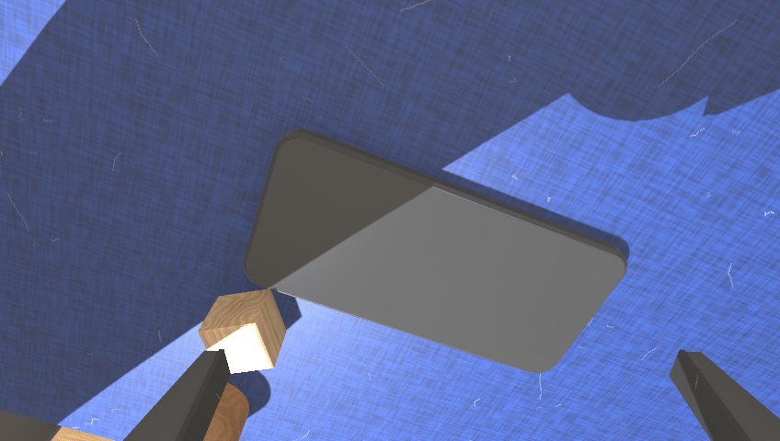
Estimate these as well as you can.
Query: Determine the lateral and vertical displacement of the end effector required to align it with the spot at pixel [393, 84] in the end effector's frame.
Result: Translate 14 mm left and 43 mm up.
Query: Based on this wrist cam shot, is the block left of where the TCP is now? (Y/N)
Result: Y
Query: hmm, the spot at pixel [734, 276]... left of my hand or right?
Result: Hmm, right.
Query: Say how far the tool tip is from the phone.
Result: Approximately 81 mm.
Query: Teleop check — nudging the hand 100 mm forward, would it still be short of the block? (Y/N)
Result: N
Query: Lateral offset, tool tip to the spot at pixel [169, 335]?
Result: 122 mm left or so.
